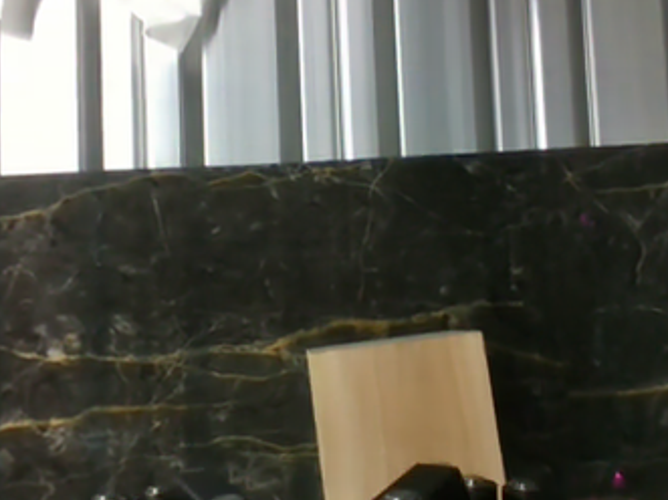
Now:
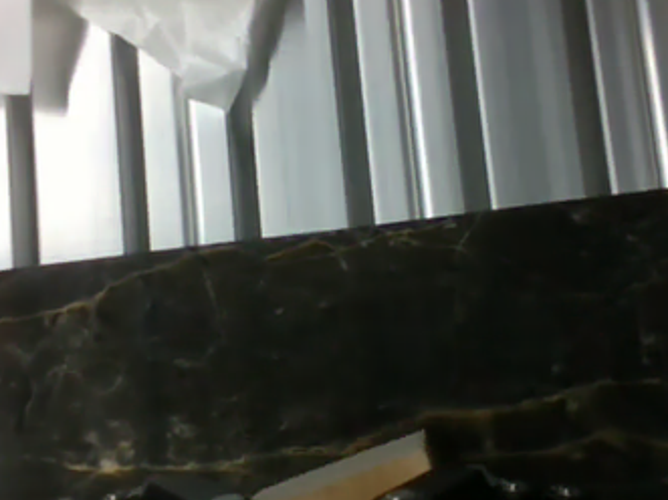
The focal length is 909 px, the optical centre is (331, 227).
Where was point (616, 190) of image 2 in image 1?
[501, 147]
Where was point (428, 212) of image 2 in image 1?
[348, 154]
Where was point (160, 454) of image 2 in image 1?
[103, 347]
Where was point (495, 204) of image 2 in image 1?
[404, 152]
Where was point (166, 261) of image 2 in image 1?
[118, 180]
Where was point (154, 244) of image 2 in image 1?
[107, 164]
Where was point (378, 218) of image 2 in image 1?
[306, 156]
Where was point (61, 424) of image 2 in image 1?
[14, 316]
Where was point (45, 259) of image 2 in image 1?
[4, 170]
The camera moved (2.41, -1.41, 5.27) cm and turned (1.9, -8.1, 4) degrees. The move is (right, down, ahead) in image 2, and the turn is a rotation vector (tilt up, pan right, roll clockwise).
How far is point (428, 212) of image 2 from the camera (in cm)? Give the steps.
In image 1: (348, 154)
Lens distortion: small
Without the rotation = (348, 154) rotated by (-1.9, 8.1, -4) degrees = (473, 178)
Shift in x = 473 - 428 = 45 px
Pixels from centre = 473 - 331 = 142 px
Depth = (focal length × move right - pixels from centre × move ahead) / shift = (909 × 2.41 - 142 × 5.27) / 45 = (2190.69 - 748.34) / 45 = 1442.35 / 45 = 32.1 cm
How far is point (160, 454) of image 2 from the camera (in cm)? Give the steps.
In image 1: (103, 347)
Lens distortion: small
Without the rotation = (103, 347) rotated by (-1.9, 8.1, -4) degrees = (245, 385)
Shift in x = 245 - 160 = 85 px
Pixels from centre = 245 - 331 = -86 px
Depth = (focal length × move right - pixels from centre × move ahead) / shift = (909 × 2.41 - (-86) × 5.27) / 85 = (2190.69 - (-453.22)) / 85 = 2643.91 / 85 = 31.1 cm
